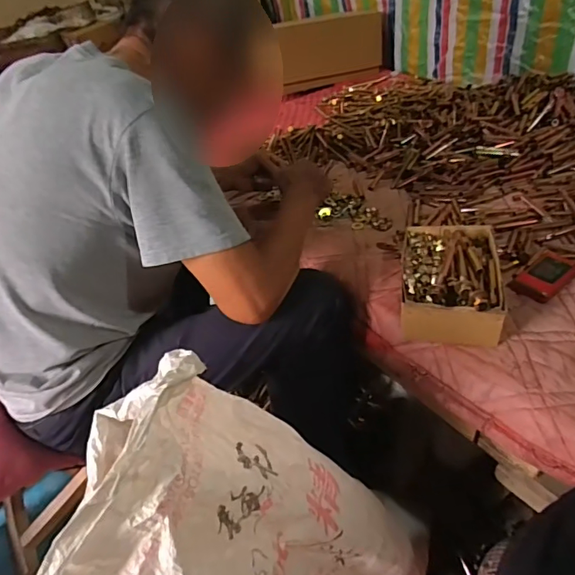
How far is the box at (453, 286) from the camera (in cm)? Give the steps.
Opposite edges: (453, 225), (453, 344)
Real span: about 17.6 cm
Span in pixels = 344 - 225 = 119 px
Focal length: about 460 px
Depth = focal length * real span / span in pixels = 460 * 17.6 / 119 = 68.0 cm
